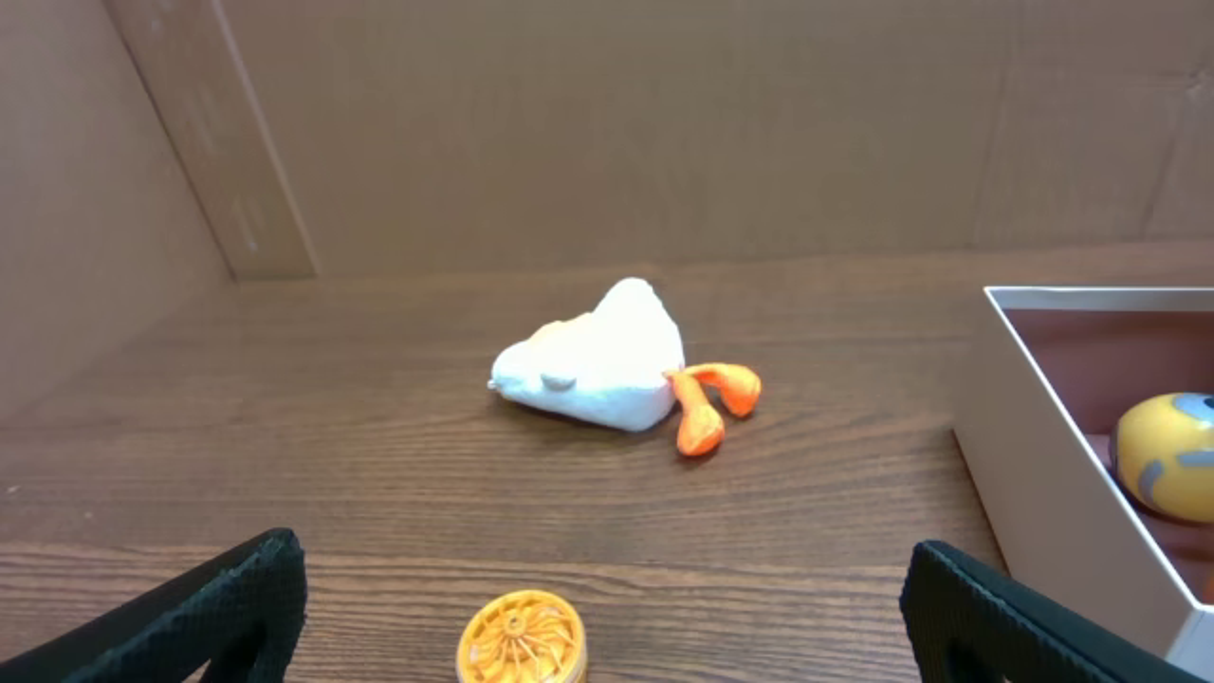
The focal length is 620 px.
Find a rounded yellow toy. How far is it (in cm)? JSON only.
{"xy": [1161, 448], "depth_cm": 27.1}
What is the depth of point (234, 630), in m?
0.077
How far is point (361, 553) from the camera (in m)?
0.325
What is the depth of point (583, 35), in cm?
52.1
